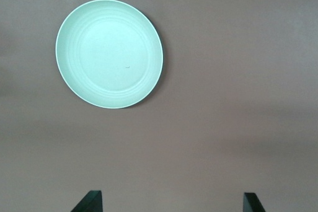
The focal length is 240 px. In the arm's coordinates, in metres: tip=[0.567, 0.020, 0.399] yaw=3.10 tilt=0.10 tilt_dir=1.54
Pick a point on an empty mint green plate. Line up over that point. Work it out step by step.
Empty mint green plate: pixel (108, 54)
Going straight down, the gripper lands at: (183, 98)
Gap right in the image ≈ -0.162 m
Gap up in the image ≈ 0.100 m
Image right, in the arm's axes = (cos(yaw), sin(yaw)) = (cos(3.10), sin(3.10)) = (-0.999, 0.042)
Image up, in the arm's axes = (-sin(yaw), cos(yaw)) = (-0.042, -0.999)
Move = gap right × image right + gap up × image up = -0.162 × (-0.999, 0.042) + 0.100 × (-0.042, -0.999) = (0.158, -0.107) m
Target = tip + move = (0.567, 0.020) + (0.158, -0.107) = (0.725, -0.087) m
Length of the move = √(0.158² + (-0.107)²) = 0.191 m
Lined up to begin with (within 0.02 m)? 0.191 ≥ 0.02, so no
